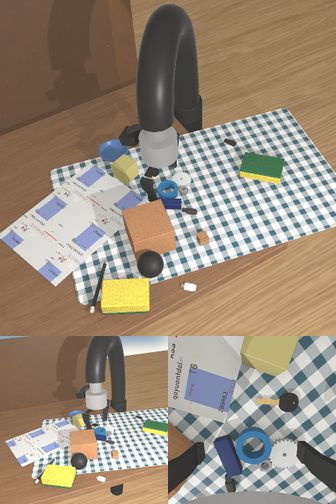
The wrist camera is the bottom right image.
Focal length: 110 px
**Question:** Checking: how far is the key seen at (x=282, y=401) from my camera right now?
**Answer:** 15.3 cm.

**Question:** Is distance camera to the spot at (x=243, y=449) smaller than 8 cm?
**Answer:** No.

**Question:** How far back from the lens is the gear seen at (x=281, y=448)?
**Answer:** 16.4 cm.

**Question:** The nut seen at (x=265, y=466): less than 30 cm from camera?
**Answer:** Yes.

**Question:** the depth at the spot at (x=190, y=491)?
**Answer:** 18.9 cm.

